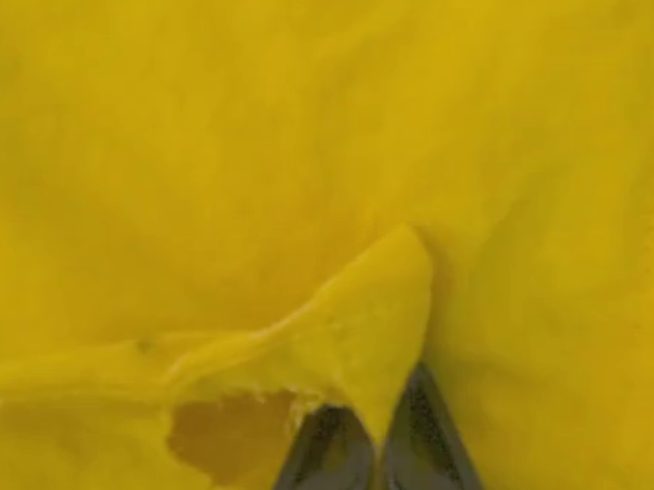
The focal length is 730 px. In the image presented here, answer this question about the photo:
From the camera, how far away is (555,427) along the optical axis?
0.084m

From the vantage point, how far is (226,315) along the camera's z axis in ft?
0.314

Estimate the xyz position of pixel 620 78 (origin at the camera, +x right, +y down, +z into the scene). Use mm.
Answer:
(36, -20, 87)

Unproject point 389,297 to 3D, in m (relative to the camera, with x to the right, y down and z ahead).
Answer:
(0.007, 0.006, 0.086)

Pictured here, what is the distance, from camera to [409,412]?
0.085 metres

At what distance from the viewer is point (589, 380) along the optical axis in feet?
0.276

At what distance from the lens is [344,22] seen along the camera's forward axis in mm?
98

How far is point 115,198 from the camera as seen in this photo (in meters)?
0.102

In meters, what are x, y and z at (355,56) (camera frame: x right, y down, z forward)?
(0.004, -0.025, 0.097)

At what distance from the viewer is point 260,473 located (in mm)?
90

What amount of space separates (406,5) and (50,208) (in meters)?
0.056

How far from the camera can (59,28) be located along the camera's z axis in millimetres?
108

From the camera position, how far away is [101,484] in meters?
0.094

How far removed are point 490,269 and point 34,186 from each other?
0.063 metres

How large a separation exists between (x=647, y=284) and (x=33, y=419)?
0.261ft

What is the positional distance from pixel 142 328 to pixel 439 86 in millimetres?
50

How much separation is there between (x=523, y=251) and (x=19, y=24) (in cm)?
7.9

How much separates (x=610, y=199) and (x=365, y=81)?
1.37 inches
